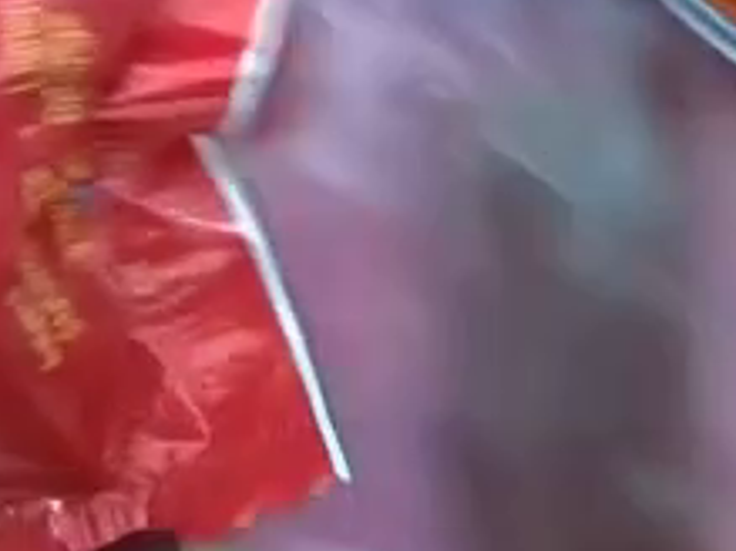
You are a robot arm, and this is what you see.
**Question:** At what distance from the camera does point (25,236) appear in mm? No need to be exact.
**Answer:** 105

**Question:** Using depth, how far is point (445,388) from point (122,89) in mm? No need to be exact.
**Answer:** 44

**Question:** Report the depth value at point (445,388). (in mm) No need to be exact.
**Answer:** 114

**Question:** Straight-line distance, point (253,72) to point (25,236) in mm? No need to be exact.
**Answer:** 27

